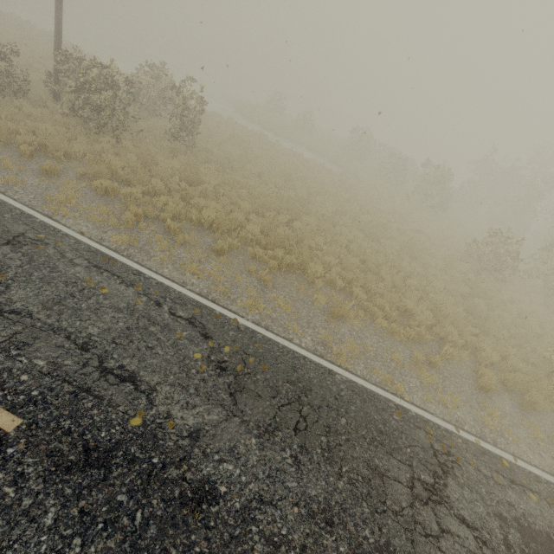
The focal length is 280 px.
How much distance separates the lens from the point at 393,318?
8.93 m

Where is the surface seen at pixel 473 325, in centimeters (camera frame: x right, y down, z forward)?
(759, 188, 1067)

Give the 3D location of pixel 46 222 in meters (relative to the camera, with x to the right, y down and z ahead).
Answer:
(-5.69, -1.36, 6.84)

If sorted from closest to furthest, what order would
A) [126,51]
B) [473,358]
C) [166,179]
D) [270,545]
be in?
[270,545], [473,358], [166,179], [126,51]

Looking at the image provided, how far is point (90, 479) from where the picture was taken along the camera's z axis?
3482 mm

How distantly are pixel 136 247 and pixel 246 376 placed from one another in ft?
15.4

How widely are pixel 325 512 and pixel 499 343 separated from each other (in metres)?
10.0

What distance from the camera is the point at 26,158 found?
29.3ft

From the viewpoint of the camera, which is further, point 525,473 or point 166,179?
point 166,179

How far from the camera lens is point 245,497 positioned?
12.8 feet

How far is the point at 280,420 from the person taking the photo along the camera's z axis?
16.2 feet

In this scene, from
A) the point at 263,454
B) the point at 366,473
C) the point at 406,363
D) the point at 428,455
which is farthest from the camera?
the point at 406,363

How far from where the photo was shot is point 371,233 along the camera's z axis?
14492 mm

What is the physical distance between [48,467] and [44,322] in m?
2.41

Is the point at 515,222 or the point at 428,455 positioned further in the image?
the point at 515,222

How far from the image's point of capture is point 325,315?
8047mm

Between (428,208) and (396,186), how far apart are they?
520cm

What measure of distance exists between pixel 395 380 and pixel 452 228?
17.9 metres

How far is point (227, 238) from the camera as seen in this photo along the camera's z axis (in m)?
9.44

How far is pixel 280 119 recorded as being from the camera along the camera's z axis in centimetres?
3216

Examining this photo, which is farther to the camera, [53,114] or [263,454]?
[53,114]

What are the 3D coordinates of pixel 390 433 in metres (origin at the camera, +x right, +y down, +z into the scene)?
(2.28, 3.13, 5.55)

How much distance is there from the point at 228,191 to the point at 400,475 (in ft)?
36.3
